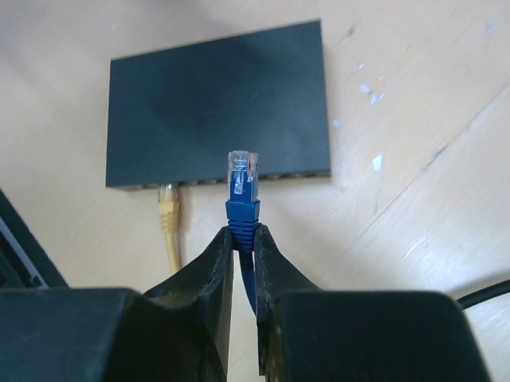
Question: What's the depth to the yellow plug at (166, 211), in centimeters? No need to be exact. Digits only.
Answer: 22

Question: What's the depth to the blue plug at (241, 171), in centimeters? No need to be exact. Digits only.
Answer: 14

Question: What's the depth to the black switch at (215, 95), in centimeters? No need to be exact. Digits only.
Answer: 21

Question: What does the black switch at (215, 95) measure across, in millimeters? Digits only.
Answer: 100

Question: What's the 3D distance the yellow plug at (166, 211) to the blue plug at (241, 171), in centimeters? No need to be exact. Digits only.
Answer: 11

